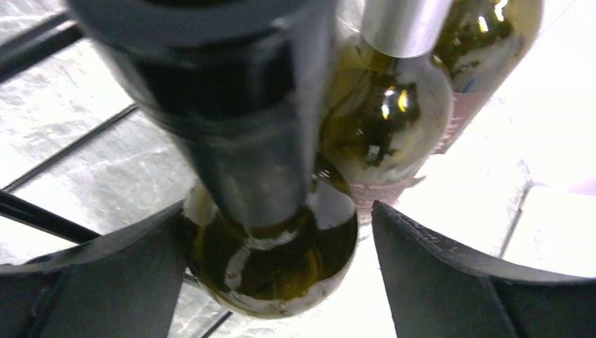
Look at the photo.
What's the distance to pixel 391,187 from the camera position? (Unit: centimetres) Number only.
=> 16.8
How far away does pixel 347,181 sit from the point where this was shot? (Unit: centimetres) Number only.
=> 16.1
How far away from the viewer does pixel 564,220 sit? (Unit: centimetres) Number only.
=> 51.8
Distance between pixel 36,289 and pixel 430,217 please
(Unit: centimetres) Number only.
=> 42.7
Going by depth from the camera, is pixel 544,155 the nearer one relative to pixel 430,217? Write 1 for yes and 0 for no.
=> 0
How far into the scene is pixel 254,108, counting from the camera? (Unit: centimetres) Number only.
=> 5.5
